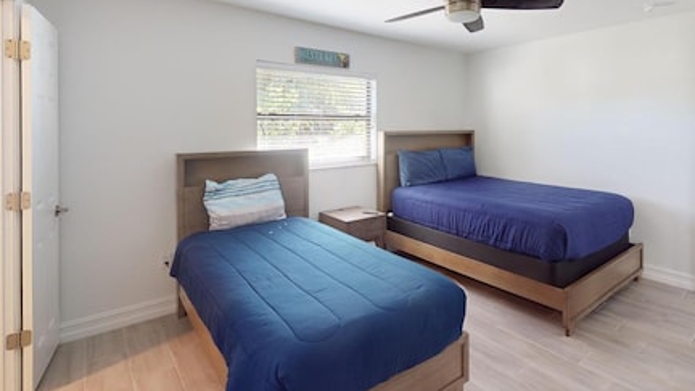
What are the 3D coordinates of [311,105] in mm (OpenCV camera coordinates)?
(-326, -903, 4086)

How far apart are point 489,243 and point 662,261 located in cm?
181

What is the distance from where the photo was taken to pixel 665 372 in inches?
87.1

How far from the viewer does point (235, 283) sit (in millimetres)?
2239

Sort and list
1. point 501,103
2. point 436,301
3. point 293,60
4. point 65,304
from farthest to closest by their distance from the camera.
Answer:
point 501,103 > point 293,60 > point 65,304 > point 436,301

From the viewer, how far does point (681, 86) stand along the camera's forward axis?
3.17 m

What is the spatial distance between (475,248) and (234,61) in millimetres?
2583

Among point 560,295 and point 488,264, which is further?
point 488,264

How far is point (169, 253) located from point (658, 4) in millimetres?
4404

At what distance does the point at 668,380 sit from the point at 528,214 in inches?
50.7

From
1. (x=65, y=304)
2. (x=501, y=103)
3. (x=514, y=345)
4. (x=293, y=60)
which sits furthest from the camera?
(x=501, y=103)

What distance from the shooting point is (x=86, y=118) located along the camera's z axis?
10.1 ft

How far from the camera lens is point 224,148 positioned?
3.63 metres

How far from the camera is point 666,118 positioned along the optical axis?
3.30 metres

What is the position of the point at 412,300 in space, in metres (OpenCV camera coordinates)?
(0.32, 0.49, 1.93)

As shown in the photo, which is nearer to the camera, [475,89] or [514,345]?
[514,345]

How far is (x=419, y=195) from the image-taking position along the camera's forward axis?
159 inches

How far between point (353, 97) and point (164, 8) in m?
1.85

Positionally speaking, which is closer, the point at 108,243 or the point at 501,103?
the point at 108,243

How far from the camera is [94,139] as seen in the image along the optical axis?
313 centimetres

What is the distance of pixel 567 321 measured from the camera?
2.68 meters

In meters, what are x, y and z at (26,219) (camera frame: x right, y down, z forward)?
(-1.61, 0.11, 2.40)

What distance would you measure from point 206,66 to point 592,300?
3.55m
